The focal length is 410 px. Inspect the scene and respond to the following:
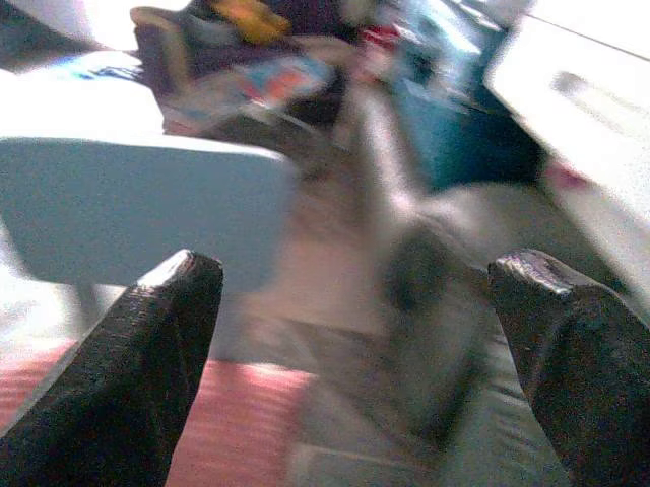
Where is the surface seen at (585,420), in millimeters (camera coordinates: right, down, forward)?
(43, 30, 70)

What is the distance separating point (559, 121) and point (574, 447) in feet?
1.279

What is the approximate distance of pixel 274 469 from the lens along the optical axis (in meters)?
0.493

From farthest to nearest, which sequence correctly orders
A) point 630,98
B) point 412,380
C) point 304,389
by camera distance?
1. point 412,380
2. point 304,389
3. point 630,98

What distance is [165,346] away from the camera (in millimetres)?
69

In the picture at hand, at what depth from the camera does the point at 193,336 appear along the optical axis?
0.084 metres

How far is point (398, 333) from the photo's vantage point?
0.859 m

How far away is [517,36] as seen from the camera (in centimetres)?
49.9

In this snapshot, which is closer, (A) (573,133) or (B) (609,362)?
(B) (609,362)

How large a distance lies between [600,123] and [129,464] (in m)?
0.398

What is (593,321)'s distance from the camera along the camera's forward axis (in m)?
0.069

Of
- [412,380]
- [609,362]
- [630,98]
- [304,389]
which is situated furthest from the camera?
[412,380]

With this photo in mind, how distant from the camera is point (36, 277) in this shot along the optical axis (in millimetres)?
549

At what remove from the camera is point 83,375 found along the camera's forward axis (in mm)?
58

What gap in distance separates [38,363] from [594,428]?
655 mm

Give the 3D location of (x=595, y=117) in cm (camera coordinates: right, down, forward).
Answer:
(22.4, -10.4, 34.7)

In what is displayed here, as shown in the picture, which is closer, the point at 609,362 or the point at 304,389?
the point at 609,362

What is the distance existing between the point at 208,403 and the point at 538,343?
1.686ft

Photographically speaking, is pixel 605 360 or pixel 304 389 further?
pixel 304 389

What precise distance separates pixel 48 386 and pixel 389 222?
2.476 ft

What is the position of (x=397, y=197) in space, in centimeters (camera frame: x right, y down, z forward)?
(13.8, -8.5, 80.9)

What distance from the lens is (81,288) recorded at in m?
0.566
